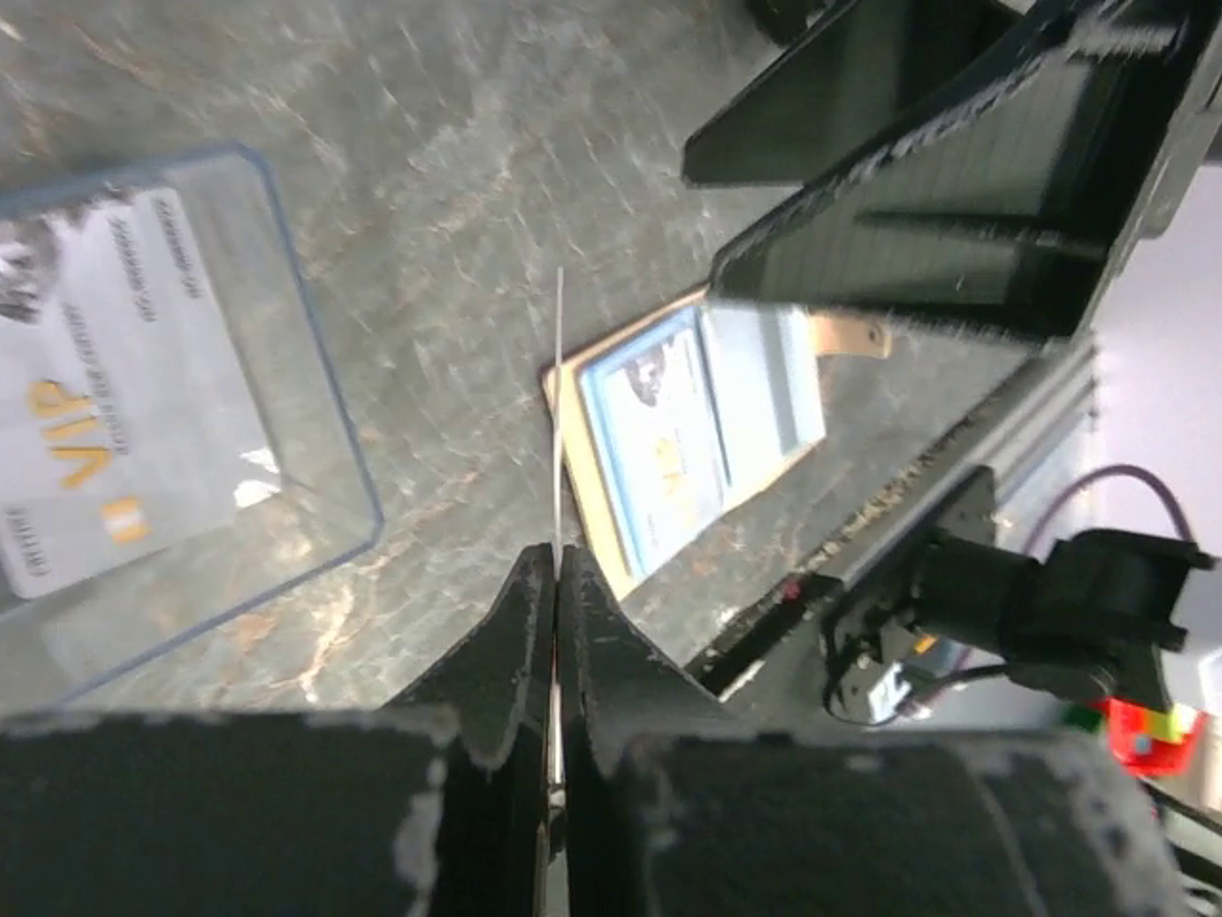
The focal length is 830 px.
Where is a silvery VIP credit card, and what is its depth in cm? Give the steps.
Pixel: (52, 306)
Endpoints: (19, 218), (147, 552)
Apparent size = √((147 − 19)² + (552 − 218)²) = 358 px
True size ≈ 8.9 cm
Distance from the camera = focal length × true size / apparent size = 830 × 8.9 / 358 = 20.6 cm
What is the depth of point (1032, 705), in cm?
69.8
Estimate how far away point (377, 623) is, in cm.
27.7
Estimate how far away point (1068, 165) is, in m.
0.169
